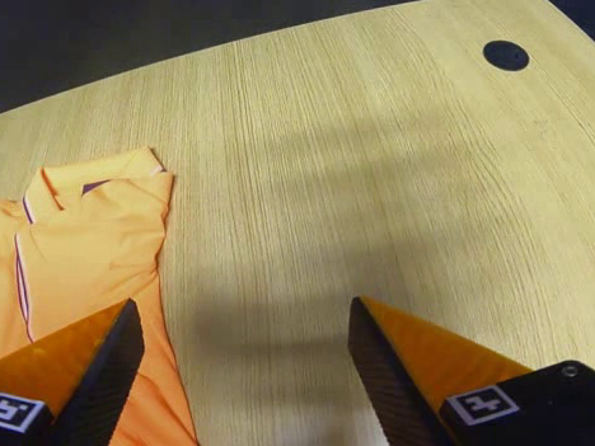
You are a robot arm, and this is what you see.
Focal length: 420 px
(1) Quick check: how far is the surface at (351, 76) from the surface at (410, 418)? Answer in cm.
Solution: 38.9 cm
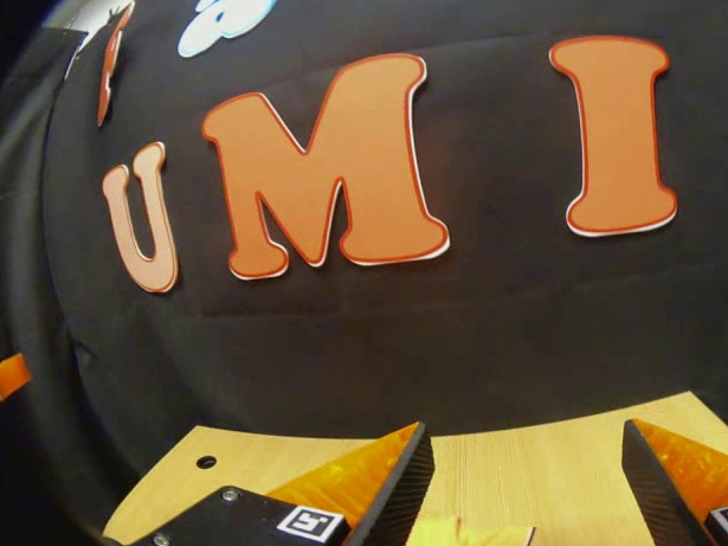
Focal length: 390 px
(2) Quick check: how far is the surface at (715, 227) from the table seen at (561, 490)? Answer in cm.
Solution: 49.4 cm
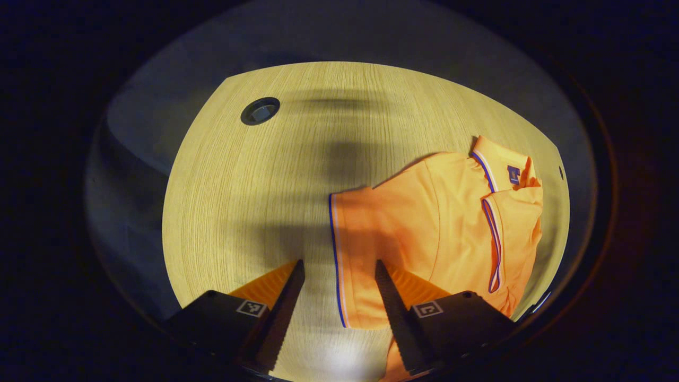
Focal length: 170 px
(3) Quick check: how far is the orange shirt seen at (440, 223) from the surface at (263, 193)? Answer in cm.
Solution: 18.3 cm
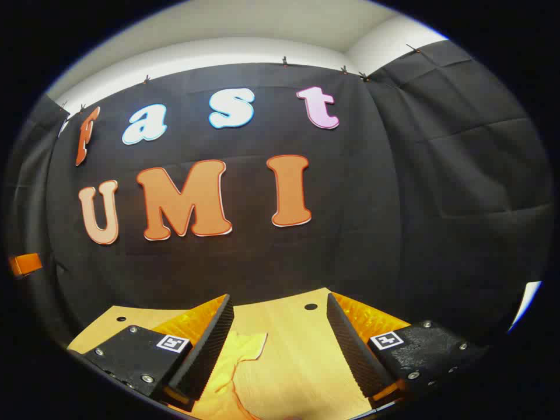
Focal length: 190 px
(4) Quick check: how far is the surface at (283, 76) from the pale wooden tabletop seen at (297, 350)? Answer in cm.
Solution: 131.2 cm
